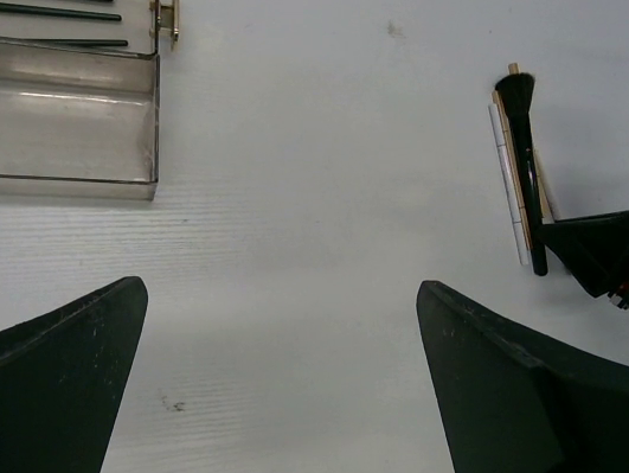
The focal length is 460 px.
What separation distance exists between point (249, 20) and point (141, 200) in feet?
0.551

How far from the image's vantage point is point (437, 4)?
1.413 feet

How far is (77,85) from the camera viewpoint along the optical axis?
310mm

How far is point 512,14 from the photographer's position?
0.461 metres

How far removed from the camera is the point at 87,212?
1.014 ft

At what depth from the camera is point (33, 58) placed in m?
0.276

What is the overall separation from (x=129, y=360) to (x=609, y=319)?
477 millimetres

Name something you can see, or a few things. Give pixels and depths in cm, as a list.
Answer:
- box (44, 121): 30.4 cm
- black brush (522, 170): 43.6 cm

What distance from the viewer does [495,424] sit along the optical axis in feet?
0.306

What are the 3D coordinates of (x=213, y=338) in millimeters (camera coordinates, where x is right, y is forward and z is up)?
(-72, 330, -73)

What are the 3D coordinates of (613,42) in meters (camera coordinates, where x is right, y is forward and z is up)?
(0.323, 0.506, 0.210)

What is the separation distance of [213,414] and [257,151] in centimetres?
19.6

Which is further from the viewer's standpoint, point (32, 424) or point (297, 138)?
point (297, 138)

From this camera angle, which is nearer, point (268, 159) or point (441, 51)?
point (268, 159)

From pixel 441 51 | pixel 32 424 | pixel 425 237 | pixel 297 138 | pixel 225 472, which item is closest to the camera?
pixel 32 424

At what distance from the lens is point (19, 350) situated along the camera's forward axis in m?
0.084

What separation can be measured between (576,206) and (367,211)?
0.752ft

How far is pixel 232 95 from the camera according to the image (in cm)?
35.3
